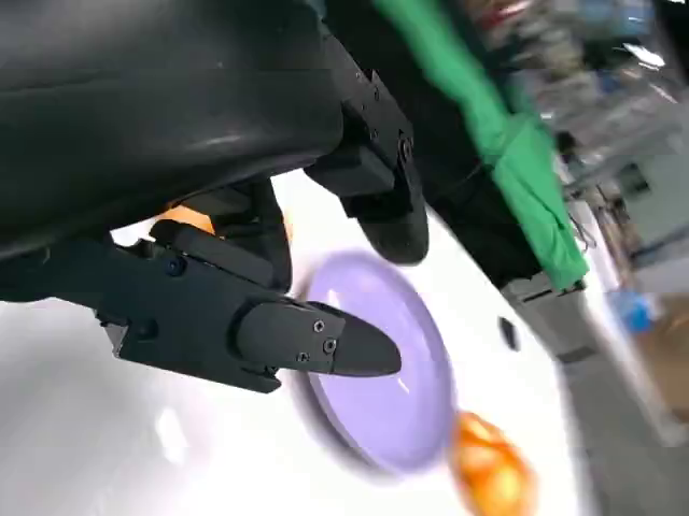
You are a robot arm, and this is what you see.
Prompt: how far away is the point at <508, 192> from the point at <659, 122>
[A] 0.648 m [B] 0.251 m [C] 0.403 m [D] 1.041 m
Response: A

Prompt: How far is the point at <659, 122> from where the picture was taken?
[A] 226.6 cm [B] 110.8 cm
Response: B

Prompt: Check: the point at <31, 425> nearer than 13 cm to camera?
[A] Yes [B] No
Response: B

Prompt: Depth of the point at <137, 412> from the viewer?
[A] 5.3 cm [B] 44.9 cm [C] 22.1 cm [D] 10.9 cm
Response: C

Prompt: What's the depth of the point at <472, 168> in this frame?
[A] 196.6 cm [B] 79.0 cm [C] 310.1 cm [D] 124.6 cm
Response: B

